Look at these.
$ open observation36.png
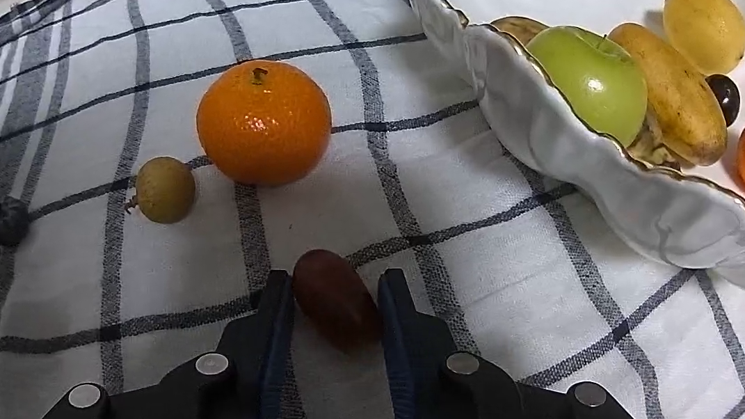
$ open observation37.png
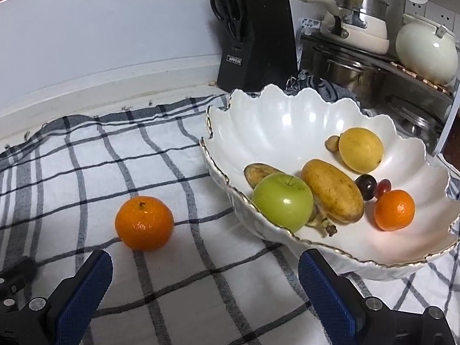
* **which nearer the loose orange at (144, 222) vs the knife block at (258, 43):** The loose orange
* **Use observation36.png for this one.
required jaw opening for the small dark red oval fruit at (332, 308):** 2.0 centimetres
